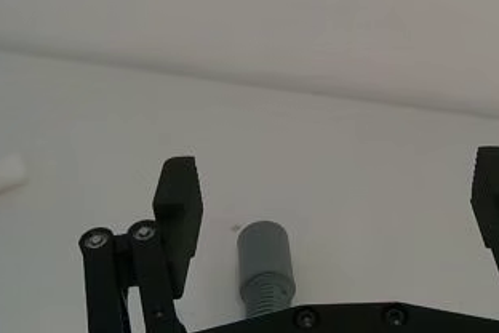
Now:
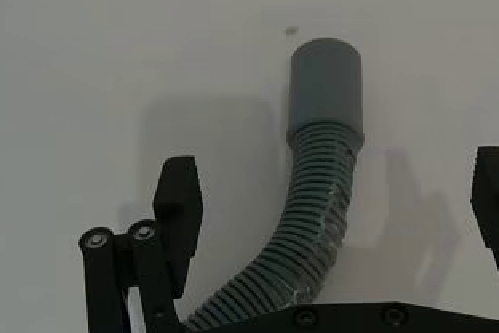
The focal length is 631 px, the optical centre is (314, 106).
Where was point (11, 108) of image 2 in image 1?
[30, 315]
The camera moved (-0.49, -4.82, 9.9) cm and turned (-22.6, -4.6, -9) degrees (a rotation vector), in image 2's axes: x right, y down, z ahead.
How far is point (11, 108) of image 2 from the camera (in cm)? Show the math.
Match in image 1: (30, 315)
Lens distortion: small
Without the rotation = (30, 315) rotated by (22.6, 4.6, 9) degrees = (90, 18)
Parallax in y = 18 - 108 = -90 px
Pixels from centre = 18 - 106 = -88 px
Depth = (focal length · move down - pixels from centre · move ahead) / parallax = (631 · (-4.82) - (-88) · 9.9) / (-90) = (-3041.42 - (-871.2)) / (-90) = -2170.22 / (-90) = 24.1 cm
